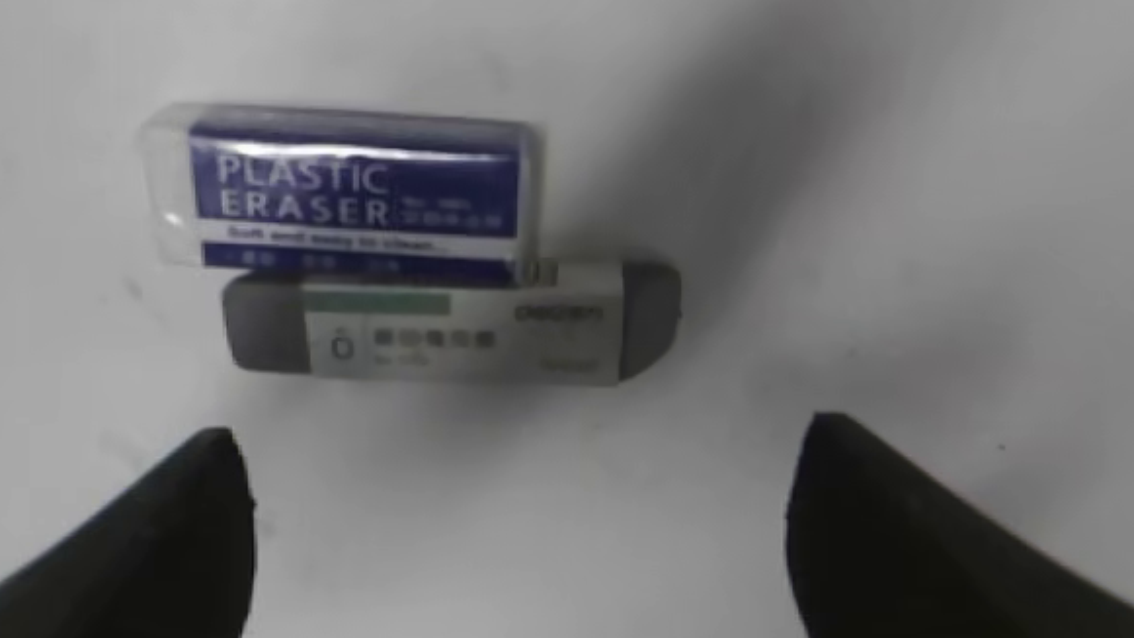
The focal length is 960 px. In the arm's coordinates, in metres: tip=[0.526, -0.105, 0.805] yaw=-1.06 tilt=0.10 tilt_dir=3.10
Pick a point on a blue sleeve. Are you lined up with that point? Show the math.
Blue sleeve: pixel (350, 194)
Where the gripper would land: (529, 388)
Error right in the image ≈ -0.024 m
Error up in the image ≈ 0.032 m
Image right, in the arm's axes = (cos(yaw), sin(yaw)) = (cos(-1.06), sin(-1.06)) = (0.489, -0.872)
Image up, in the arm's axes = (-sin(yaw), cos(yaw)) = (0.872, 0.489)
Move = error right × image right + error up × image up = -0.024 × (0.489, -0.872) + 0.032 × (0.872, 0.489) = (0.016, 0.037) m
Goal = tip + move = (0.526, -0.105) + (0.016, 0.037) = (0.542, -0.068) m
Length of the move = √(0.016² + 0.037²) = 0.040 m
Lined up (within 0.02 m)? 0.040 ≥ 0.02, so no
